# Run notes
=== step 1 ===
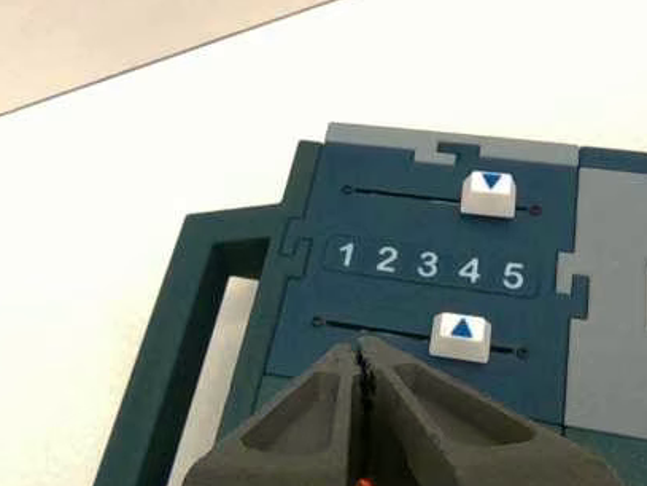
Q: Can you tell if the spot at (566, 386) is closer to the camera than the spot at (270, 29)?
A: yep
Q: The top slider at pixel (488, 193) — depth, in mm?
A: ~245 mm
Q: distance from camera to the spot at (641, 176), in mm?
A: ~257 mm
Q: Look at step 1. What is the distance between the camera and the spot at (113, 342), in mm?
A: ~345 mm
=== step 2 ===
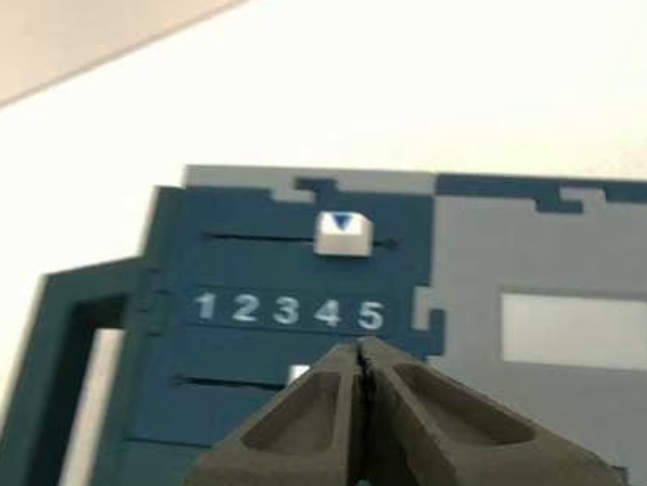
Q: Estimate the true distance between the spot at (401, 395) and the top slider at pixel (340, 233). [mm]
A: ~138 mm
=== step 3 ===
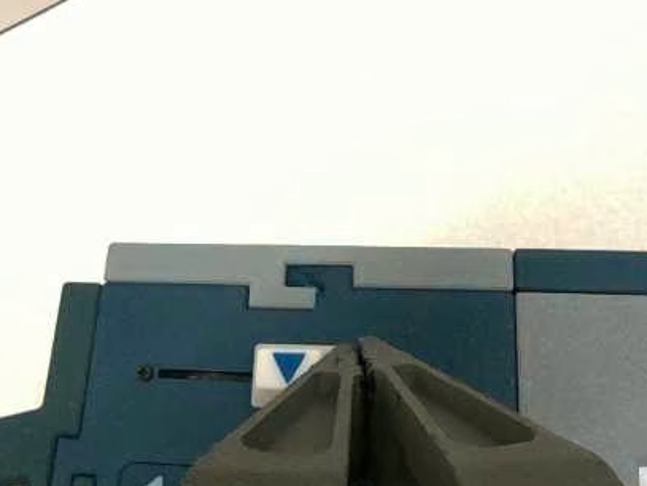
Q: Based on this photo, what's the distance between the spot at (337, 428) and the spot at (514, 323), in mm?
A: ~74 mm
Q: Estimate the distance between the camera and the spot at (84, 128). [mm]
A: ~284 mm
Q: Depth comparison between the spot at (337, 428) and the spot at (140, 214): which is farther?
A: the spot at (140, 214)
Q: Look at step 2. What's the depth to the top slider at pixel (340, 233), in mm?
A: ~241 mm
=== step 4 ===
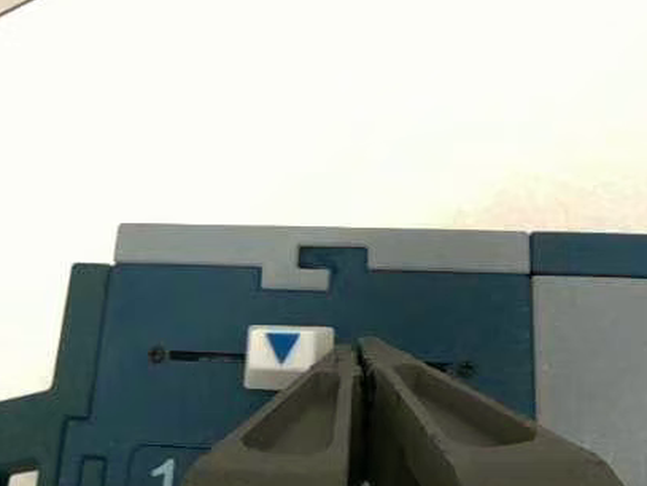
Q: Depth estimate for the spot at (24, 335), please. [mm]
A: ~253 mm
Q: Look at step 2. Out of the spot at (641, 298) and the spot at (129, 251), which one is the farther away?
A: the spot at (129, 251)
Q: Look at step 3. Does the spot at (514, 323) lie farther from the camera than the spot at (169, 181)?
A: nope
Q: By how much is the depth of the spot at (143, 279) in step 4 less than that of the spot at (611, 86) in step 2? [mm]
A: 214 mm
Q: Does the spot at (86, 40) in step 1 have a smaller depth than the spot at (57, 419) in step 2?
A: nope
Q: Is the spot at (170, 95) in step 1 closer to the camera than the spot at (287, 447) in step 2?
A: nope
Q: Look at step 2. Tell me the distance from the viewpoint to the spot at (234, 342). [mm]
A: ~242 mm
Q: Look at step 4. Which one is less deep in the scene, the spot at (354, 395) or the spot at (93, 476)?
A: the spot at (354, 395)
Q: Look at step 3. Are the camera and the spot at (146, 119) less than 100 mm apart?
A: nope
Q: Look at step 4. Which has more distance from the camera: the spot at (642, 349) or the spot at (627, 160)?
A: the spot at (627, 160)
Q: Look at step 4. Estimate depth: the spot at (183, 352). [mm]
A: ~159 mm
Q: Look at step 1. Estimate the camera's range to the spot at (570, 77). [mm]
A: ~391 mm
